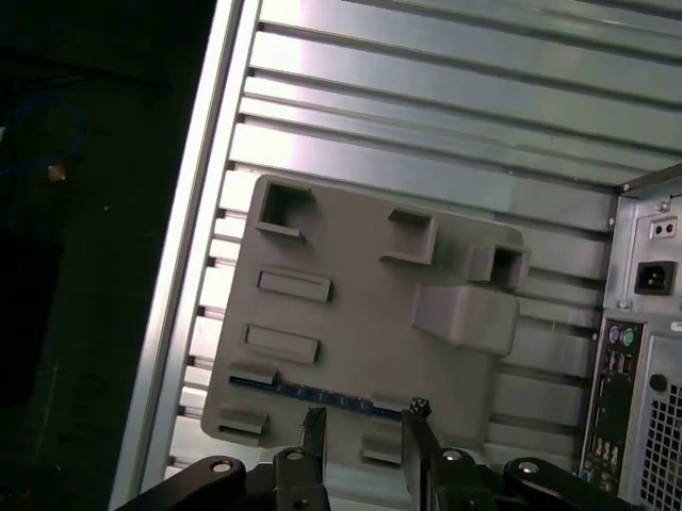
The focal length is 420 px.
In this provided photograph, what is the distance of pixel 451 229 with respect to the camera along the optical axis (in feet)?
1.097

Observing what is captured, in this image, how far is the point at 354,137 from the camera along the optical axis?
0.346 meters

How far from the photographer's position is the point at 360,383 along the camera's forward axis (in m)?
0.325

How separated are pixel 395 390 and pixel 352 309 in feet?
0.232

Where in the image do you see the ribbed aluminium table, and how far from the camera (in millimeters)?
(448, 106), 346 millimeters

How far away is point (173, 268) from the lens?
0.335 metres

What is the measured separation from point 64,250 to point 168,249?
1010 millimetres

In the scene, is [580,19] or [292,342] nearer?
[292,342]

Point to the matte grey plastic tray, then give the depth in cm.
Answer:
(352, 289), 32.9 cm

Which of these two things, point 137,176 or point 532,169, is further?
point 137,176

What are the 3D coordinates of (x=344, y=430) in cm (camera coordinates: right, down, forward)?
(0.4, 13.0, 32.2)

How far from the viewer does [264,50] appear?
347mm

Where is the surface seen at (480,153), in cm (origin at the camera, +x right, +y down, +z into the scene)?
(11.5, -8.8, 34.4)

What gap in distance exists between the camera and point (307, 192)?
0.996ft

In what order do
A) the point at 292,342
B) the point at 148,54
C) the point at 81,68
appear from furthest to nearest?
the point at 148,54 → the point at 81,68 → the point at 292,342

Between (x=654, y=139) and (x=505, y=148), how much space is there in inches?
4.95

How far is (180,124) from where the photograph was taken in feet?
3.829

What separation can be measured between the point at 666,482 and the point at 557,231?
18.3cm

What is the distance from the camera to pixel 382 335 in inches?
12.90
